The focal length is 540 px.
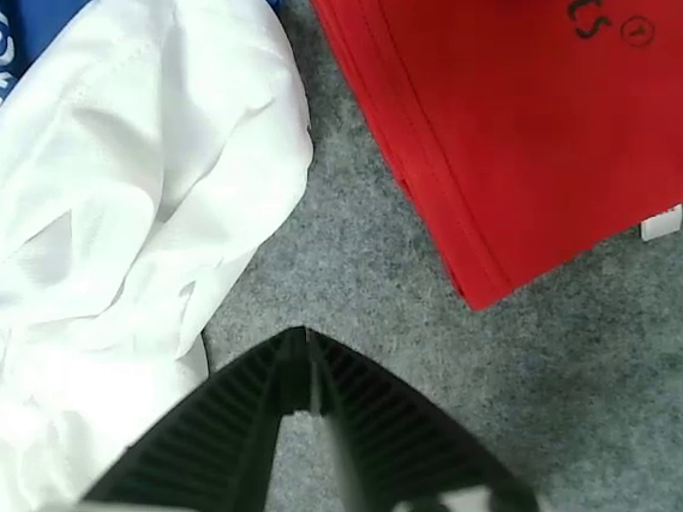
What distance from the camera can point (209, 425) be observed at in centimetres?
9.7

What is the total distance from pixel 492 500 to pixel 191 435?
5.0 cm

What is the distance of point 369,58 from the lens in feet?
0.646

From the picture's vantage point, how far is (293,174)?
0.186 metres

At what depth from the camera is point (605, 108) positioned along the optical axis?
201 millimetres

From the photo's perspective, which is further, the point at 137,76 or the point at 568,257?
the point at 568,257

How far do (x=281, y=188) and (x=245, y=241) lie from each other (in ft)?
0.081

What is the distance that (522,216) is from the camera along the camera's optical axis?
0.210 metres

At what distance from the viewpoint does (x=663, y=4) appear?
7.47 inches

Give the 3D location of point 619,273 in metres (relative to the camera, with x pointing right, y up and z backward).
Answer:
(0.116, -0.007, -0.227)

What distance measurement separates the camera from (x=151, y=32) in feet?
0.564

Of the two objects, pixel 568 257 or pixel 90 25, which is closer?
pixel 90 25

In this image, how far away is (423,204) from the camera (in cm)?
20.9

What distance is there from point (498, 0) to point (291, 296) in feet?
0.452

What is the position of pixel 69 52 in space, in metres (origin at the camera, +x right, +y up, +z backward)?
(-0.082, 0.062, -0.163)

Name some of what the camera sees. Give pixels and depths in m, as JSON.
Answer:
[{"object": "white shirt", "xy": [114, 202], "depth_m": 0.168}]

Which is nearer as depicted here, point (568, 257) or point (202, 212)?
point (202, 212)

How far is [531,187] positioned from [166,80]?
13.8 centimetres
